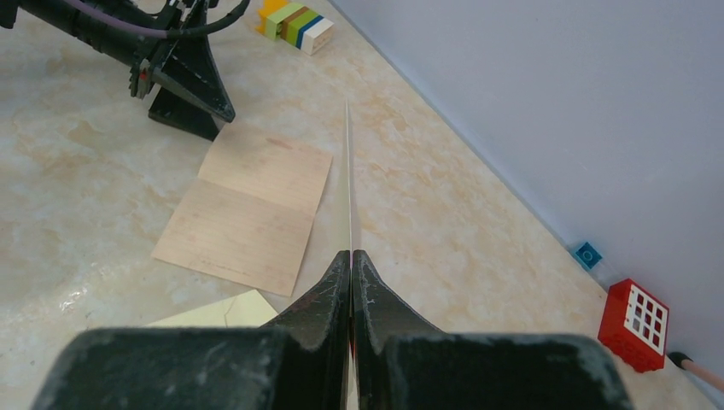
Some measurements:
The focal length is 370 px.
Q1. Could you estimate how far point (580, 291) is from the camera in centimetres?
A1. Around 50.0 cm.

Q2. Guess how far point (261, 169) is from the lens. Answer in centimetres.
A2. Around 44.4 cm.

Q3. Estimate depth: point (395, 31). Answer in centimetres.
A3. Around 64.5 cm.

Q4. depth from camera for point (318, 55)
Answer in centimetres.
A4. Around 59.5 cm.

Q5. Tell me the distance from the viewpoint to point (204, 280). Answer in centimetres.
A5. Around 35.8 cm.

